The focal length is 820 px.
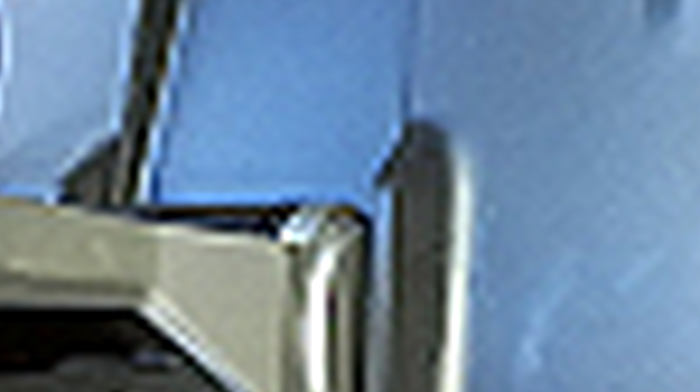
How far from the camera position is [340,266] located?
0.377 metres

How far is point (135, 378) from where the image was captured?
0.310m

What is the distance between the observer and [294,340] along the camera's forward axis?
36.4 centimetres

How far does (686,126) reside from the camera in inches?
13.97

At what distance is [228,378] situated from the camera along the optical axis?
33.7 centimetres

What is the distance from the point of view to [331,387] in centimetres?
37.1

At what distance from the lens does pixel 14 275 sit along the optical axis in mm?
237

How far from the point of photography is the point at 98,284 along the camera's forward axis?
272 millimetres

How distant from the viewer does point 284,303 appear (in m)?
0.363
